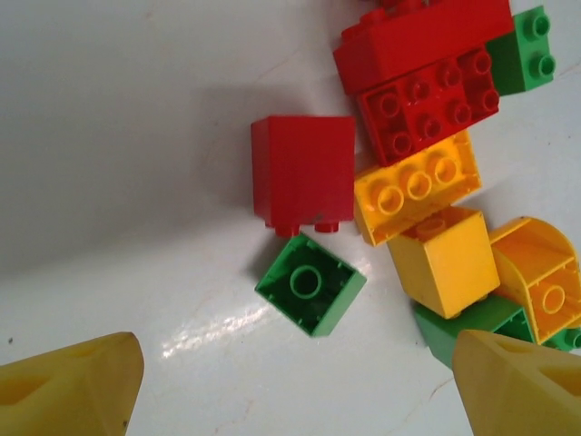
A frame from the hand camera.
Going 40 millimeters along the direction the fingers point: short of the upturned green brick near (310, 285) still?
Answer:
yep
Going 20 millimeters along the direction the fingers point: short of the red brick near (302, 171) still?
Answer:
yep
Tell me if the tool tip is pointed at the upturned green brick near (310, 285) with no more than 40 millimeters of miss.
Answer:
yep
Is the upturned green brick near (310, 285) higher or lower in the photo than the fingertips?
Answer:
higher
